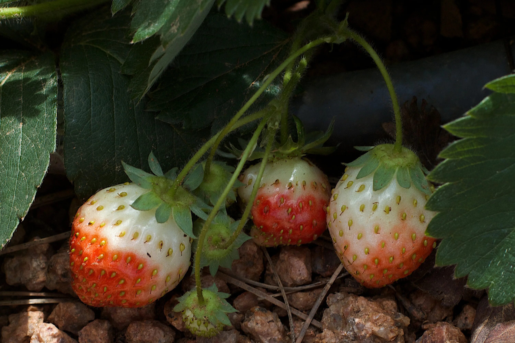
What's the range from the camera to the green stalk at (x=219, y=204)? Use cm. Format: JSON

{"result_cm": 19.4}

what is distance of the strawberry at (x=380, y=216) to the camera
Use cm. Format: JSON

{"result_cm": 20.0}

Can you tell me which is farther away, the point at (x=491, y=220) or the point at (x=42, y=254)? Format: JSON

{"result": "point at (x=42, y=254)"}

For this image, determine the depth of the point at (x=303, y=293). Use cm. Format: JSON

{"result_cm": 22.4}

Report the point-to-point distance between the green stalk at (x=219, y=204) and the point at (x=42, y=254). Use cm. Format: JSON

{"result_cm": 6.7}

